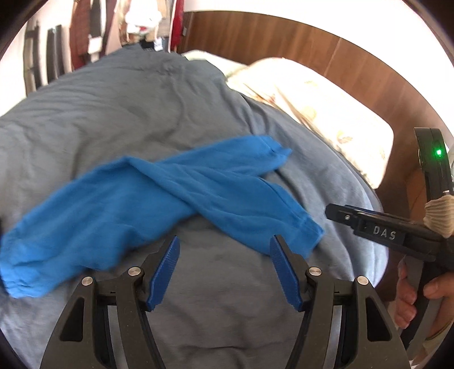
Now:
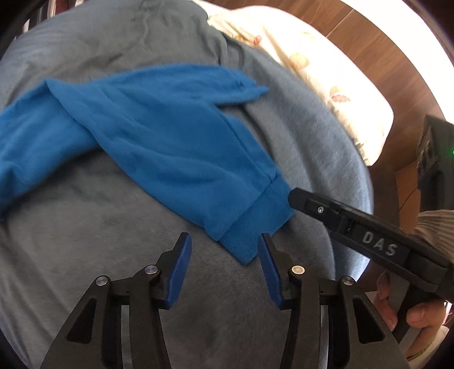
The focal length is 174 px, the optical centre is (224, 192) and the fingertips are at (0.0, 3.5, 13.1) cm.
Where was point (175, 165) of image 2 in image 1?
[249, 221]
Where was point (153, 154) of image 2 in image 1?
[235, 216]
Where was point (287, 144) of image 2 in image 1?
[310, 191]
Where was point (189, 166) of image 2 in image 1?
[257, 220]
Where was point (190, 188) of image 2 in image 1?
[261, 233]
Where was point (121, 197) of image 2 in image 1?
[218, 243]
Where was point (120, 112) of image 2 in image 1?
[206, 189]
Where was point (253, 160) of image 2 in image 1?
[291, 210]
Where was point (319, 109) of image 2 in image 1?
[329, 157]
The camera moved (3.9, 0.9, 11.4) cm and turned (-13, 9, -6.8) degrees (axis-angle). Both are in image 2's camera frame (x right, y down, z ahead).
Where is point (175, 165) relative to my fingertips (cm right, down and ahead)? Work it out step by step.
Same point in image 1: (249, 221)
Lens distortion: too large to triangulate
Estimated depth ≈ 14.3 cm
Right of the camera ≈ -4.2 cm
Down from the camera ≈ -2.3 cm
From the fingertips = (right, down, depth) − fingertips = (-4.2, -2.3, 14.3) − (0.0, 3.5, 13.1) = (-4.2, -5.8, 1.2) cm
Is that point where the fingertips would close? no
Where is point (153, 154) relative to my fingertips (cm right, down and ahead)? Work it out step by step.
Same point in image 1: (235, 216)
Lens distortion: too large to triangulate
Estimated depth ≈ 14.0 cm
Right of the camera ≈ -6.2 cm
Down from the camera ≈ -3.3 cm
From the fingertips = (right, down, depth) − fingertips = (-6.2, -3.3, 14.0) − (0.0, 3.5, 13.1) = (-6.2, -6.8, 0.9) cm
Is that point where the fingertips would close? no
